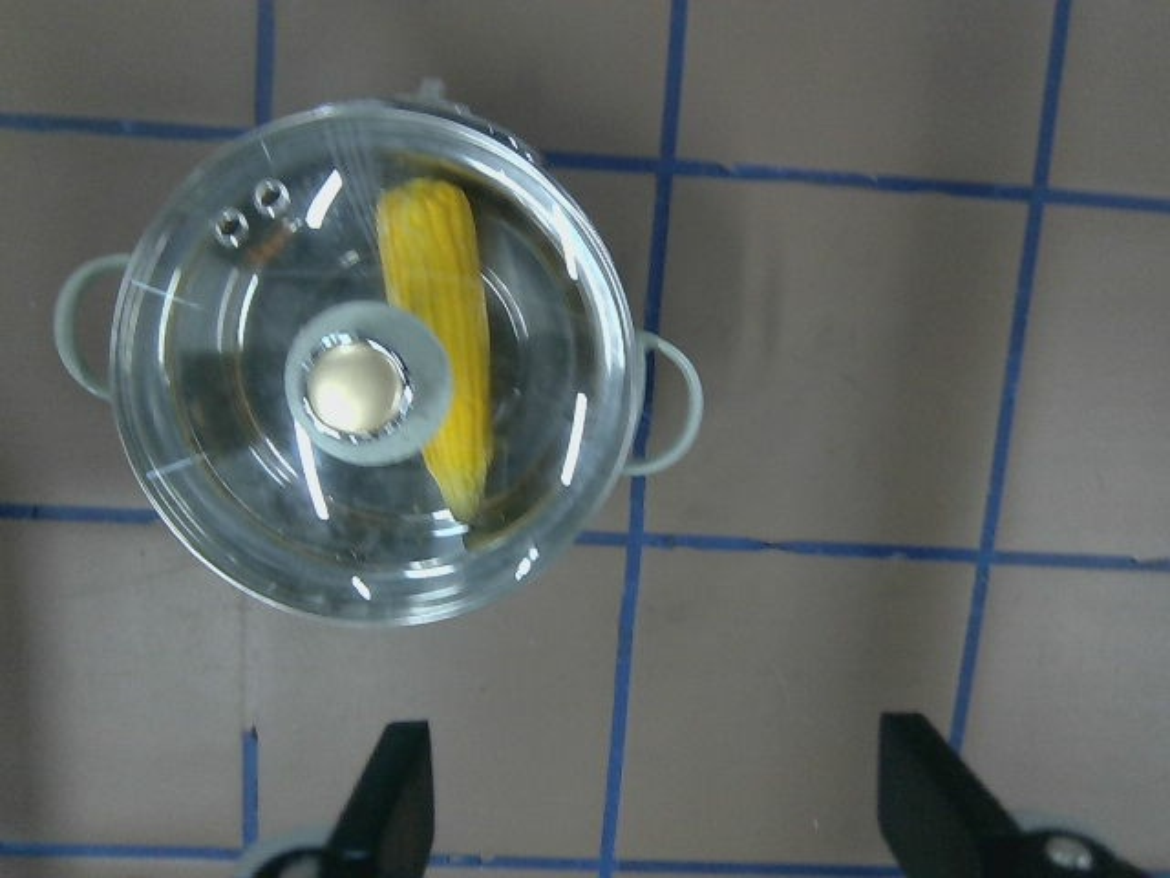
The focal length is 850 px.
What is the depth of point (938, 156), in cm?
52.9
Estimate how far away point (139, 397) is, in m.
0.395
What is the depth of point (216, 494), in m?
0.416
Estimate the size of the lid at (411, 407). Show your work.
Real span ≈ 24.1 cm
Opposite edges: (192, 176), (553, 556)
Span in the image = √((553 - 192)² + (556 - 176)²) = 524 px
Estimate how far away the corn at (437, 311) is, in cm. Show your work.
Real span ≈ 17.8 cm
Opposite edges: (418, 179), (467, 520)
Span in the image = √((467 - 418)² + (520 - 179)²) = 345 px
Distance = focal length × real span / span in the image = 850 × 17.8 / 345 = 43.9 cm
